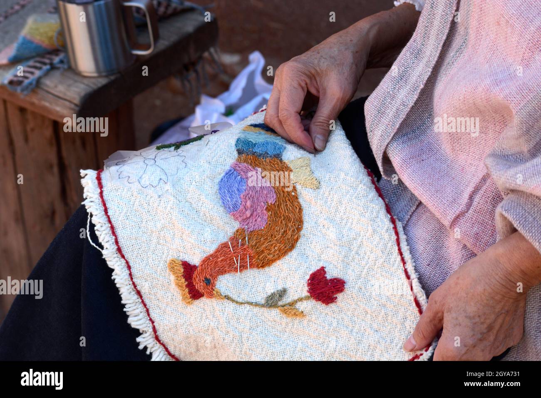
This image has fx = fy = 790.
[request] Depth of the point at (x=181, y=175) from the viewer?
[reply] approximately 774 mm
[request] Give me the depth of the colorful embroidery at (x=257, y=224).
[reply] approximately 765 mm
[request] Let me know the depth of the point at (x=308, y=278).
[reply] approximately 755 mm
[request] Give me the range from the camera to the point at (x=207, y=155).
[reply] approximately 794 mm
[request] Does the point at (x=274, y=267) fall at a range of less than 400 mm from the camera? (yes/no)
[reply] no
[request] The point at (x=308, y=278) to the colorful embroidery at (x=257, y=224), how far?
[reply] approximately 71 mm
